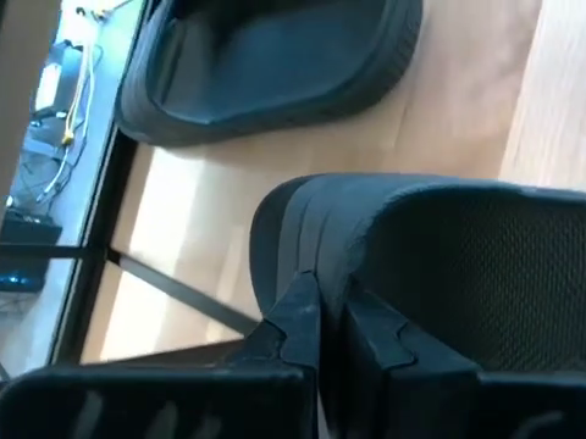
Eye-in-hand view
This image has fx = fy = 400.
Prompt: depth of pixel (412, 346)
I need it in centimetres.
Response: 7 cm

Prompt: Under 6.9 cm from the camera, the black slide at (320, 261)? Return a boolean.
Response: false

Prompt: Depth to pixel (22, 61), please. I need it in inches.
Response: 4 in

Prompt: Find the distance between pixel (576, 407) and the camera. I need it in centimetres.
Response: 4 cm

